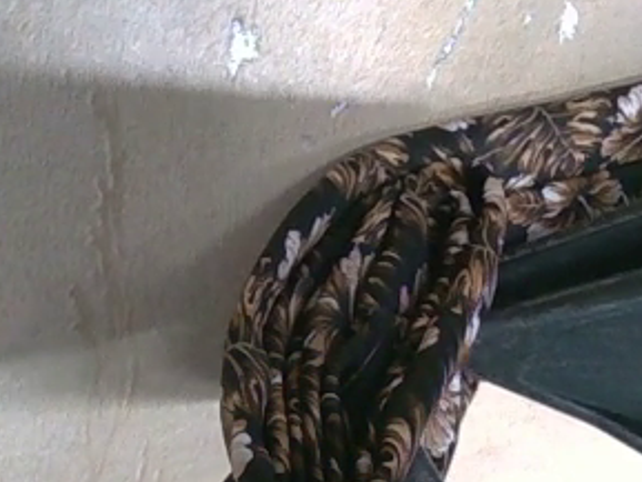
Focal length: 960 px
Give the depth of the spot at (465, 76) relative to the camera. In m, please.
0.180
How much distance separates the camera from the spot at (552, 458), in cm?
25.6
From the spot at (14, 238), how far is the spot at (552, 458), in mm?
164
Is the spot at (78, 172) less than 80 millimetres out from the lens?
Nope.
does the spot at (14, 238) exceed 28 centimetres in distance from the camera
Nope.
